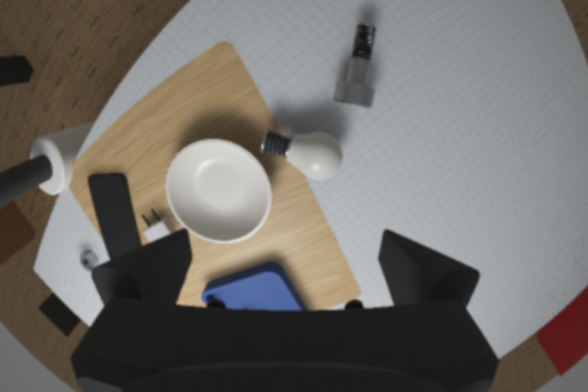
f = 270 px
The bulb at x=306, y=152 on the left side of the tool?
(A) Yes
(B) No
B
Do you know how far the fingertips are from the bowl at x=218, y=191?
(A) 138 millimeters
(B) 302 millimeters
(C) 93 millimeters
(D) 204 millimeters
D
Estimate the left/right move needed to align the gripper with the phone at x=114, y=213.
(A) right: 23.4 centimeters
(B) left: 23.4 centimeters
B
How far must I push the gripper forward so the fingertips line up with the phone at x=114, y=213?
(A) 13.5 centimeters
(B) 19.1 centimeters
B
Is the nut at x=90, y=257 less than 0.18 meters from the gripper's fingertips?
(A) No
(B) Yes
A
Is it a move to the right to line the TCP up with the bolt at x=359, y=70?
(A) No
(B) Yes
B
